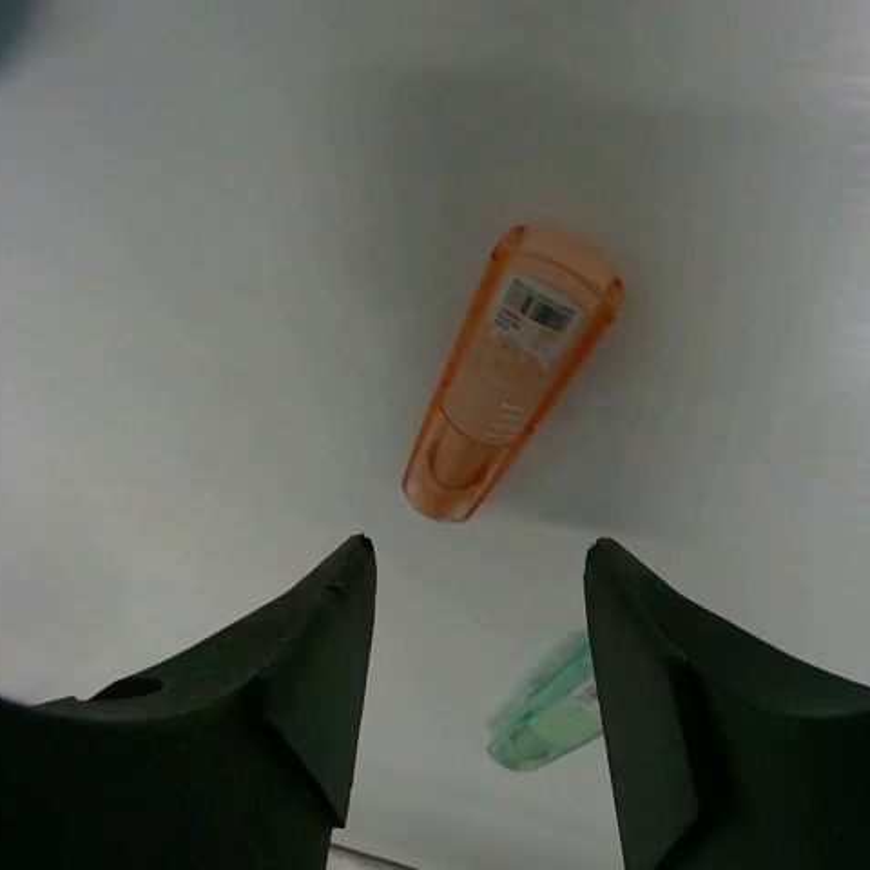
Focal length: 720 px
- For the pale green marker at 551,711 to reach the orange marker at 513,374, which depth direction relative to the camera is needed: farther or closer?
- Closer
- In terms of width, is the orange marker at 513,374 smaller than 40 mm? Reply YES or NO.
- YES
- Judging by the image, which way, down or up, should the pale green marker at 551,711 go to reach the orange marker at 513,374?
- Up
